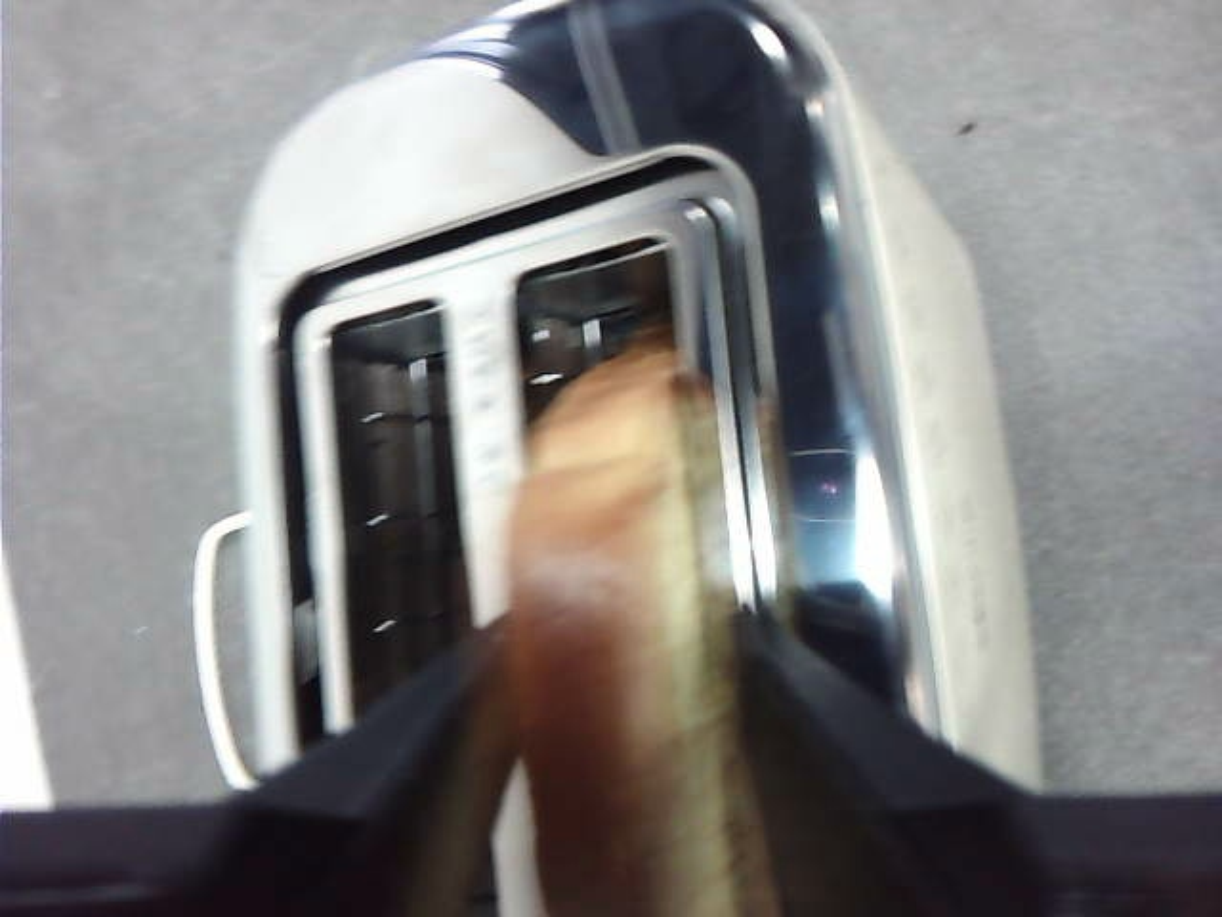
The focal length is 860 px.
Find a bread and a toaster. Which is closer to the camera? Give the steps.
Bread: at (621, 650), depth ≈ 11.6 cm
Toaster: at (579, 172), depth ≈ 16.7 cm
Comparison: 11.6 < 16.7
Closer: bread
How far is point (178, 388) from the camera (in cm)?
51.6
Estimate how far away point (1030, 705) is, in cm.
26.6
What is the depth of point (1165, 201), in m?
0.274
